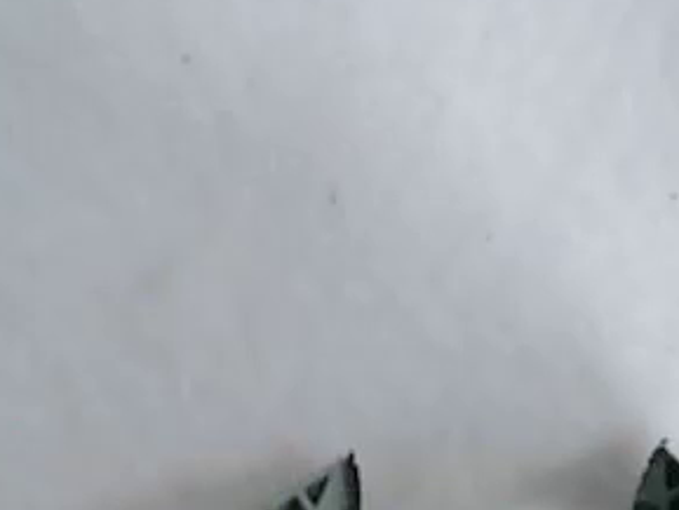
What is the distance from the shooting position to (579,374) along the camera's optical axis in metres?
0.131

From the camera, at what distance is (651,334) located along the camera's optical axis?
0.130 metres

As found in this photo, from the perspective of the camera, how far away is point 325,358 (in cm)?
13.2

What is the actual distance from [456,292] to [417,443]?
0.019 m

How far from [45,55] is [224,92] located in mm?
22

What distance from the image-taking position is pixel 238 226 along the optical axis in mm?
132

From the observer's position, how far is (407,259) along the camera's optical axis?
13.2cm

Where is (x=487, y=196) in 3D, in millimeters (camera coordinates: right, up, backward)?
(18, 7, -132)

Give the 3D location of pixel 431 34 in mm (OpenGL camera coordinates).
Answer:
(11, 27, -132)

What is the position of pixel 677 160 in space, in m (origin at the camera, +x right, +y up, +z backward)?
(0.042, 0.012, -0.131)

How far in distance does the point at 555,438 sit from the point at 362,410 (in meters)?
0.024

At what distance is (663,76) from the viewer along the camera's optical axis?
131mm

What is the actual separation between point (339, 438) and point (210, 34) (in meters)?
0.052

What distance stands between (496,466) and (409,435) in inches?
0.46

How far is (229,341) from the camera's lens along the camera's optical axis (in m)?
0.132

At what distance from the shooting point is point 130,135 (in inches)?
5.23

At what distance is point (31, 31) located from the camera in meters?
0.133
